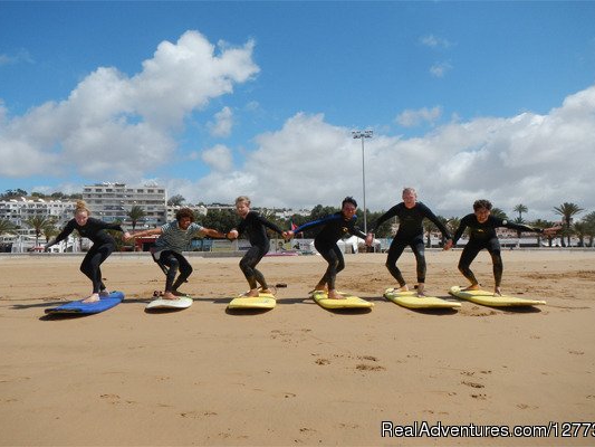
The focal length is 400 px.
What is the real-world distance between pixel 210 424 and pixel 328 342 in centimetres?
231

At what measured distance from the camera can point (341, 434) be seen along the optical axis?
9.39 feet

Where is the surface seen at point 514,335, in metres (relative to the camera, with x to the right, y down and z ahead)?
(2.90, 1.51, 5.43)

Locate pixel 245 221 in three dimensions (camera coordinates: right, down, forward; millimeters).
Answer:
(-1018, -29, 7813)

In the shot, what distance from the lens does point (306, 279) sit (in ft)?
43.3

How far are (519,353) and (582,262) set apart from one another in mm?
21854

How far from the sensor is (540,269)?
1670cm

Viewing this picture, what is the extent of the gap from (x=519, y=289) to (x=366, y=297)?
13.7ft

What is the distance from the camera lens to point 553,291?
9.50 meters

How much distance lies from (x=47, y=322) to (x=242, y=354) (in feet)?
11.8

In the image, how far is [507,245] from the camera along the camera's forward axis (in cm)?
7270

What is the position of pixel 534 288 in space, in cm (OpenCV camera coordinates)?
(582, 161, 997)

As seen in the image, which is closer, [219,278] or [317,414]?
[317,414]

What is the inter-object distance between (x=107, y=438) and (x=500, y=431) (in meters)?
2.82

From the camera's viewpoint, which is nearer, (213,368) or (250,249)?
(213,368)

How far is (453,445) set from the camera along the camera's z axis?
2.77 metres

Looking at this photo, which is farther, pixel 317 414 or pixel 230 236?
pixel 230 236

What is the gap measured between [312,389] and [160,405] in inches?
50.9

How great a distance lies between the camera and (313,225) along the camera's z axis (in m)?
8.02

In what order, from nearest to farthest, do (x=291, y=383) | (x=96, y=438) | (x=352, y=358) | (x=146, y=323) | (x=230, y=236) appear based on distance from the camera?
(x=96, y=438) → (x=291, y=383) → (x=352, y=358) → (x=146, y=323) → (x=230, y=236)

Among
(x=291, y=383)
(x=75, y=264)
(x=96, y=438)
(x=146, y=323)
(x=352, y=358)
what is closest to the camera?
(x=96, y=438)

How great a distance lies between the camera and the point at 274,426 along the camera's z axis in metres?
2.95

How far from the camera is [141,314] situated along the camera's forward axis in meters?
6.57
